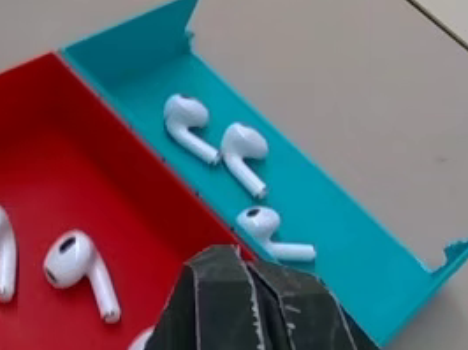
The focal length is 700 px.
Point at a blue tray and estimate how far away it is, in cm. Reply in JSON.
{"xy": [138, 62], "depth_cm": 27.5}
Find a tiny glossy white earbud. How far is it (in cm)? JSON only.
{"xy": [243, 141], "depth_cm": 26.1}
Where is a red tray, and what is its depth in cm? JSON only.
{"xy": [29, 141], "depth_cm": 24.8}
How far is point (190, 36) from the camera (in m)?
0.29
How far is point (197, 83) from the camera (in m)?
0.28
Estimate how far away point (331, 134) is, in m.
0.29
